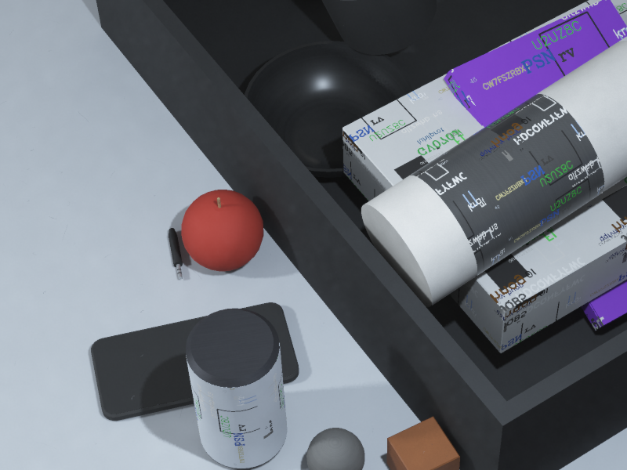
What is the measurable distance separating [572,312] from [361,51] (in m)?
0.298

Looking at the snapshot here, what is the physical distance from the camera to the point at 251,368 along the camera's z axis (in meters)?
1.123

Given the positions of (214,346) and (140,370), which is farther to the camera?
(140,370)

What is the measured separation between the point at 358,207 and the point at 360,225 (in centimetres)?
1.9

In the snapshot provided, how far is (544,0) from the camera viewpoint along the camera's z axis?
1.500 m

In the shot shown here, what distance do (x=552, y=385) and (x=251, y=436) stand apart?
0.728 feet

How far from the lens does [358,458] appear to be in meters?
1.180

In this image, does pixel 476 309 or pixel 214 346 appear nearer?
pixel 214 346

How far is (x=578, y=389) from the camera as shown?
1123mm

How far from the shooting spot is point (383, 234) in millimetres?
1174

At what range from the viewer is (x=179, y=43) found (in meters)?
1.319

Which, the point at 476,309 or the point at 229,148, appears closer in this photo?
the point at 476,309

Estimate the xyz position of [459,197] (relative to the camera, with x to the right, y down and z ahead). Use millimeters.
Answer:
(103, -26, 1145)

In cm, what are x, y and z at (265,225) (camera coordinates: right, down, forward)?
(-4.0, -0.8, 134.5)

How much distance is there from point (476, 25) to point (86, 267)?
426 mm

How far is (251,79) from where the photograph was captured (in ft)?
4.571

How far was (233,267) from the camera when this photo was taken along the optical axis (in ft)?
4.276

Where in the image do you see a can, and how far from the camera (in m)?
(237,387), 1.120 m
